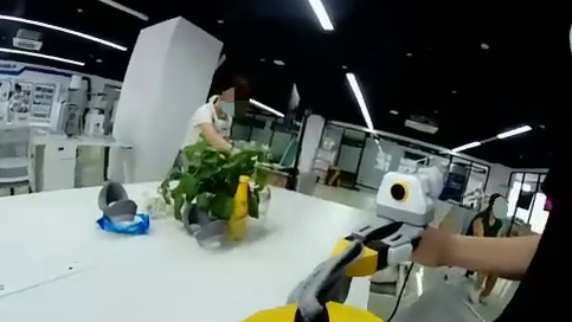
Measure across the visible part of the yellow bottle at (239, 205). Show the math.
True size ~ 20.5 cm
Edge pixels: (235, 239), (244, 175)
Size in pixels = sqrt((244 - 235)**2 + (239 - 175)**2) = 65 px
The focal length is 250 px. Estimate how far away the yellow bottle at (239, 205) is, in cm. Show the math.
Depth = focal length * true size / size in pixels = 250 * 20.5 / 65 = 78.8 cm
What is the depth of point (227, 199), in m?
0.730
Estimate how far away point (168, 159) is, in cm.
299.9
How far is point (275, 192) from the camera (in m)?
1.766
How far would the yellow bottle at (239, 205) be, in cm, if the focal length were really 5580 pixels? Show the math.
Depth = focal length * true size / size in pixels = 5580 * 20.5 / 65 = 1759.8 cm
